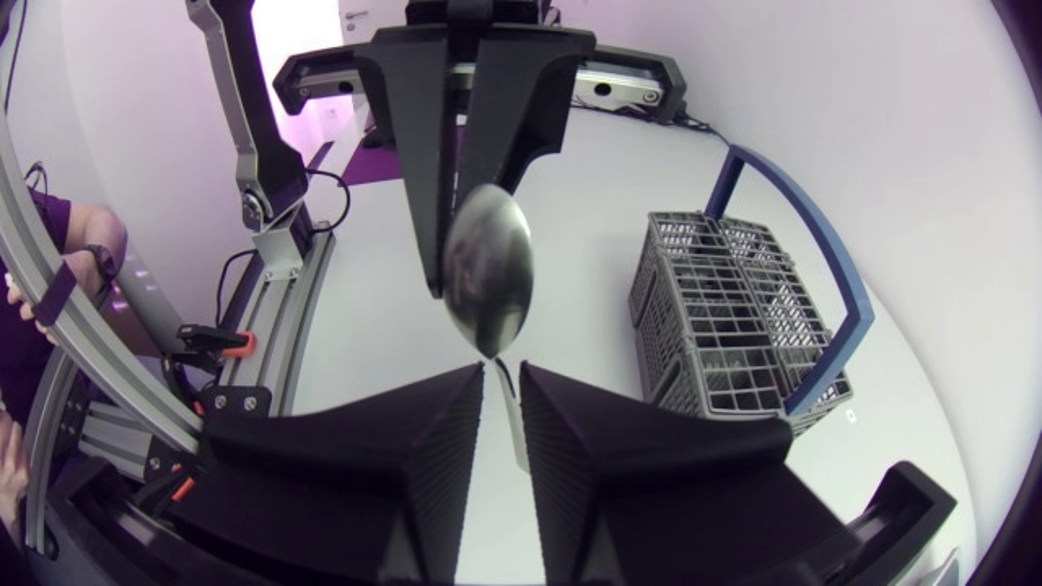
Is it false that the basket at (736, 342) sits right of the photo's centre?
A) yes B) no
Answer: B)
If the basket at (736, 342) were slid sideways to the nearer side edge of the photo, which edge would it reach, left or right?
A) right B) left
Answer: A)
